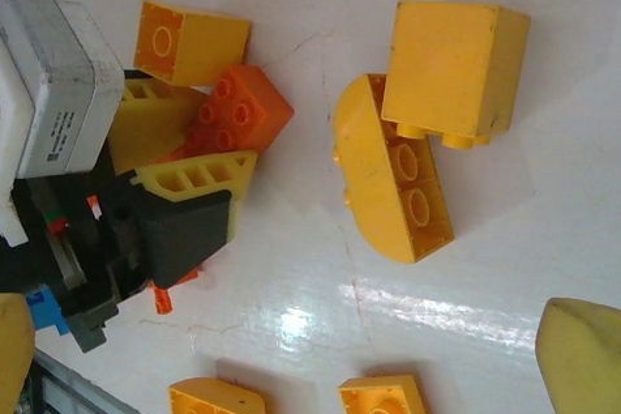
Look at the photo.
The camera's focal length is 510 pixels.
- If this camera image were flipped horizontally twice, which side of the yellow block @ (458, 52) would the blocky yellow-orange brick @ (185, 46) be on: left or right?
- left
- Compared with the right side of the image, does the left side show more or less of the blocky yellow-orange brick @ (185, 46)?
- more
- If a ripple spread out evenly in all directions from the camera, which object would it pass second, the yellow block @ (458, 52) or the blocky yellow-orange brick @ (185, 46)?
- the blocky yellow-orange brick
